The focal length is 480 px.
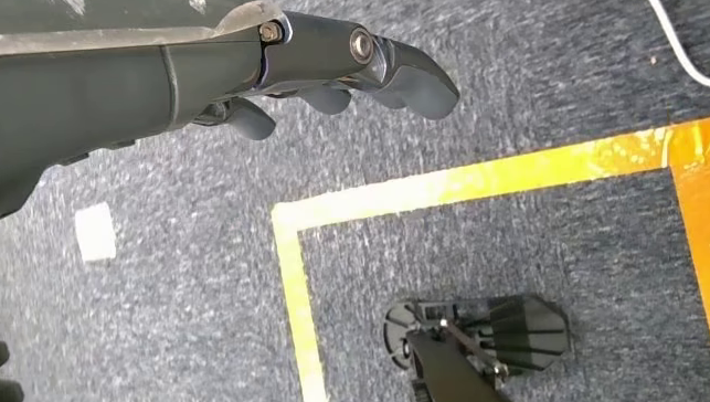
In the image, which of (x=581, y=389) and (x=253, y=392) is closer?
(x=581, y=389)

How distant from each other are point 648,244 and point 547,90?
0.676ft

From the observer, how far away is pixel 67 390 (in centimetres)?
104.7

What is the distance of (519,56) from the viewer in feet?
1.908

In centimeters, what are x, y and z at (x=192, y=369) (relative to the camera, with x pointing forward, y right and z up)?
(86.6, -30.6, -31.7)

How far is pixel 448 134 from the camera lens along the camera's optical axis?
0.625 metres

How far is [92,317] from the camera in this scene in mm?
980

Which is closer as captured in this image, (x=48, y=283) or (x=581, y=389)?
(x=581, y=389)

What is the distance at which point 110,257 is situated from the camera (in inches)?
36.76

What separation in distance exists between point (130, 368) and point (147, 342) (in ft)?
0.283

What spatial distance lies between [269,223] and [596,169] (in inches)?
18.19

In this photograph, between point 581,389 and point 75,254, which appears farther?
point 75,254

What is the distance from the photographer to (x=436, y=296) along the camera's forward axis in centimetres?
65.4

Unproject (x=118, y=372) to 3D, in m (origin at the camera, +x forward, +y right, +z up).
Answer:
(0.960, -0.500, -0.363)

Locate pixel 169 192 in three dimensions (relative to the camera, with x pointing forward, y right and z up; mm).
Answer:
(845, -338, 15)

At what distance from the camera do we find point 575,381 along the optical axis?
589mm

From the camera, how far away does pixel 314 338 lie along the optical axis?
0.745 metres

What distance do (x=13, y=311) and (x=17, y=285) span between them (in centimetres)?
7.7

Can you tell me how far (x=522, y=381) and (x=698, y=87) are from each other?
38.7cm

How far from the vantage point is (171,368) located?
89.1 centimetres

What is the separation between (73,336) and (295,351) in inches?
23.41
